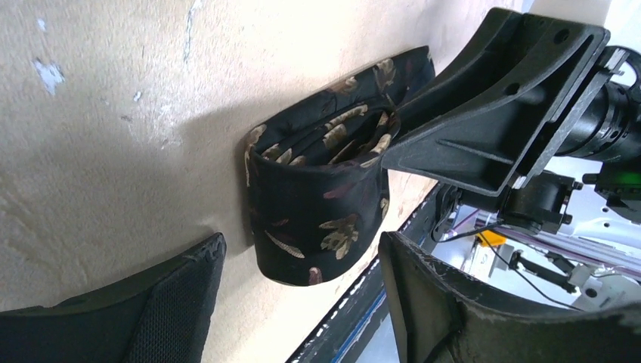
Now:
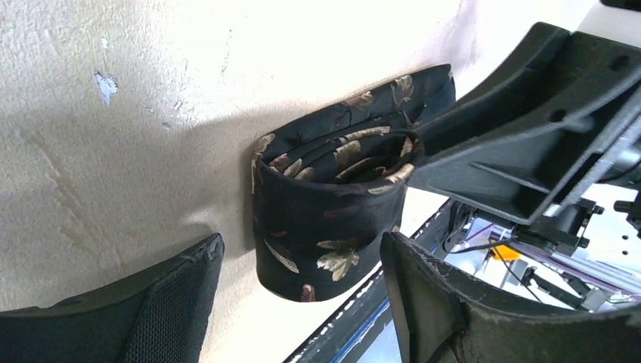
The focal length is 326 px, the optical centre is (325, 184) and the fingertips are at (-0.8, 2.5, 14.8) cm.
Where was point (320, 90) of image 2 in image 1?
[299, 77]
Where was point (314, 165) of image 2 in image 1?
[305, 154]
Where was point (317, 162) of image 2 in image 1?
[308, 150]
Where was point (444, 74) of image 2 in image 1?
[423, 56]
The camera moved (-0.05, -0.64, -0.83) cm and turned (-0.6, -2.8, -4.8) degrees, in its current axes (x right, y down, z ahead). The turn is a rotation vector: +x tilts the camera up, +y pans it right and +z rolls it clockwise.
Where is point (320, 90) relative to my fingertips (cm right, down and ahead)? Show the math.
In image 1: (299, 77)
Lens distortion: small
Corrected for the turn = (299, 77) rotated by (0.6, 2.8, 4.8) degrees = (324, 72)
Shift in y = 72 − 90 = -18 px
Pixels from centre = 72 − 184 = -112 px
Depth = (focal length × move down − pixels from centre × move ahead) ÷ shift = (326 × (-0.64) − (-112) × (-0.83)) ÷ (-18) = (-208.64 − 92.96) ÷ (-18) = -301.6 ÷ (-18) = 16.8 cm
Right of the camera = (x − centre x) × depth ÷ focal length = (320 − 325) × 16.8 ÷ 326 = -0.3 cm
Down from the camera = (y − centre y) × depth ÷ focal length = (90 − 184) × 16.8 ÷ 326 = -4.8 cm
From the fingertips = (right, down, depth) − fingertips = (-0.3, -4.8, 16.8) − (-0.8, 2.5, 14.8) = (0.5, -7.3, 2.0) cm
Would closing now pinch that exact spot? no
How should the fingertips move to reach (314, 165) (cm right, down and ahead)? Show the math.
In image 1: (305, 154)
Lens distortion: small
Corrected for the turn = (305, 154) rotated by (0.6, 2.8, 4.8) degrees = (324, 150)
Shift in y = 150 − 165 = -15 px
Pixels from centre = 150 − 184 = -34 px
Depth = (focal length × move down − pixels from centre × move ahead) ÷ shift = (326 × (-0.64) − (-34) × (-0.83)) ÷ (-15) = (-208.64 − 28.22) ÷ (-15) = -236.86 ÷ (-15) = 15.8 cm
Right of the camera = (x − centre x) × depth ÷ focal length = (314 − 325) × 15.8 ÷ 326 = -0.5 cm
Down from the camera = (y − centre y) × depth ÷ focal length = (165 − 184) × 15.8 ÷ 326 = -0.9 cm
From the fingertips = (right, down, depth) − fingertips = (-0.5, -0.9, 15.8) − (-0.8, 2.5, 14.8) = (0.3, -3.4, 1.0) cm
Would closing now pinch that exact spot? no
